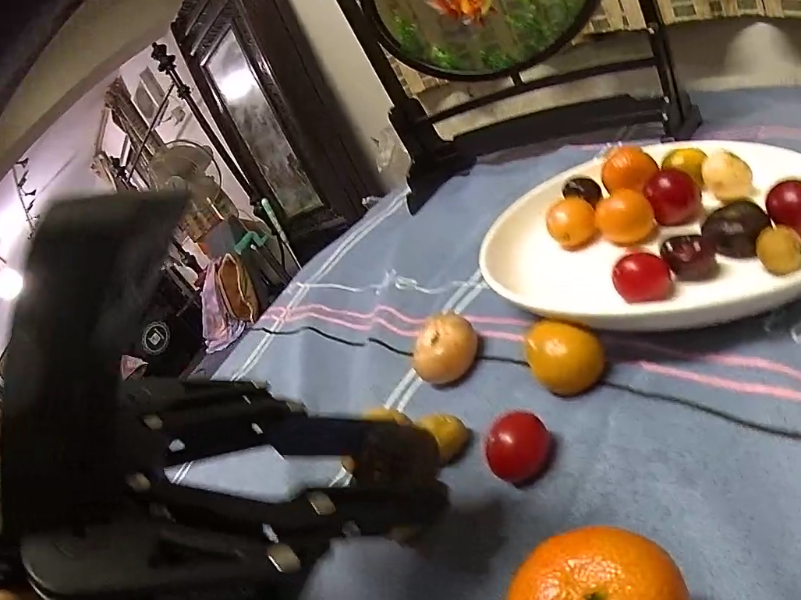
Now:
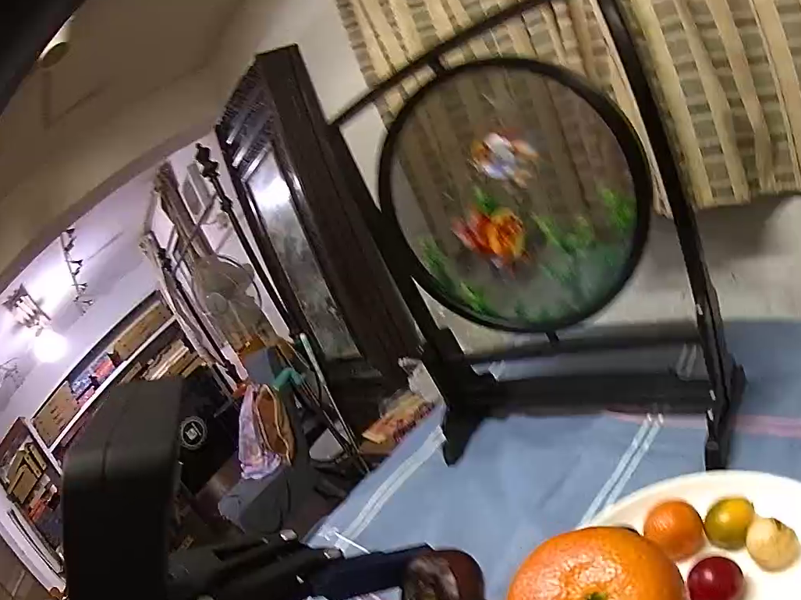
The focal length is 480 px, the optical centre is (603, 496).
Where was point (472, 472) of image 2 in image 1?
[436, 207]
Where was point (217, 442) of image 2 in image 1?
[180, 344]
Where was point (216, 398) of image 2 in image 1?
[178, 302]
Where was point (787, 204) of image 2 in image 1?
[750, 30]
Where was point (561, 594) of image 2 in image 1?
moved
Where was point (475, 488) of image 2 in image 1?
[439, 213]
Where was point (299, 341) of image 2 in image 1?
[260, 207]
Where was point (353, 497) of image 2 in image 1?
[316, 258]
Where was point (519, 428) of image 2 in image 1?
[483, 171]
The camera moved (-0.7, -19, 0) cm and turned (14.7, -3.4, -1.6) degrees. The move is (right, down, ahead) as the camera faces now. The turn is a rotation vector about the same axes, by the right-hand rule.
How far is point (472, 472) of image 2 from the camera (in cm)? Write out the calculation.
Match in image 1: (436, 207)
Lens distortion: too large to triangulate
Depth by eye ≈ 55.3 cm
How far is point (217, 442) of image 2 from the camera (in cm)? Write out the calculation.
Match in image 1: (180, 344)
Lens distortion: too large to triangulate
Depth by eye ≈ 333.1 cm
